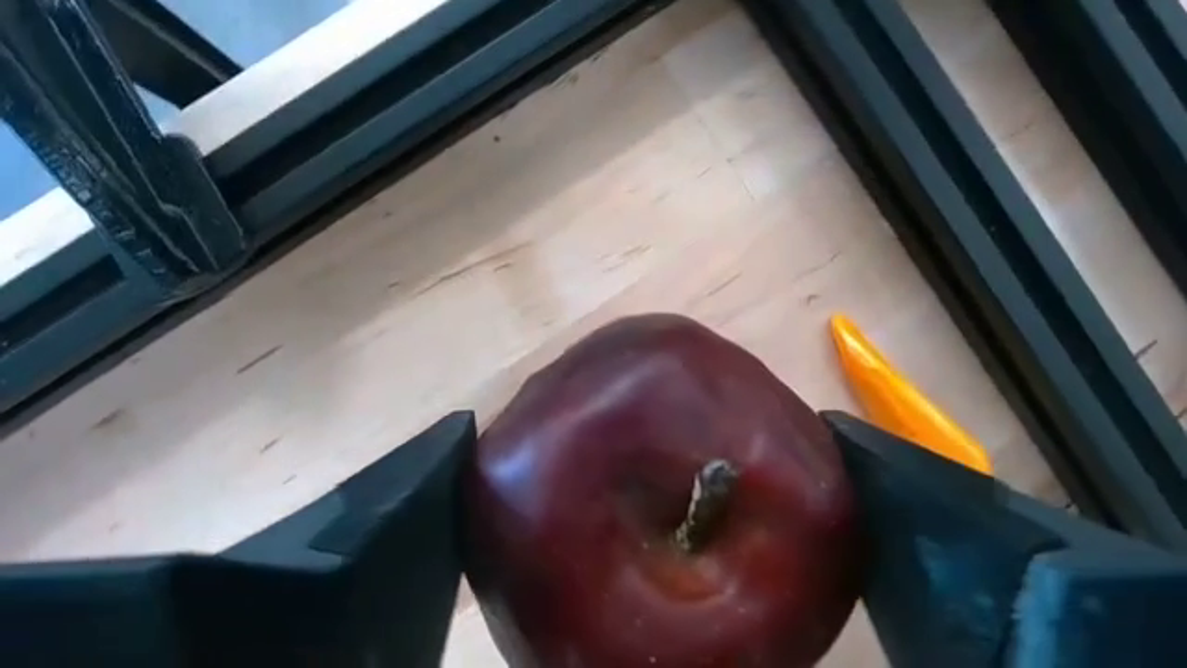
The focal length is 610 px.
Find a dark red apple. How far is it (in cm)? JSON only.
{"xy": [648, 492], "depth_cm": 8.0}
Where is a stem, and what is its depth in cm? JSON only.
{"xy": [705, 500], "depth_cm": 7.8}
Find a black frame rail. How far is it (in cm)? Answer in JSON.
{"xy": [930, 167], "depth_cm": 14.0}
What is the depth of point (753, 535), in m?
0.08
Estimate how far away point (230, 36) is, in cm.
14.9
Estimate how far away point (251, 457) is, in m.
0.15
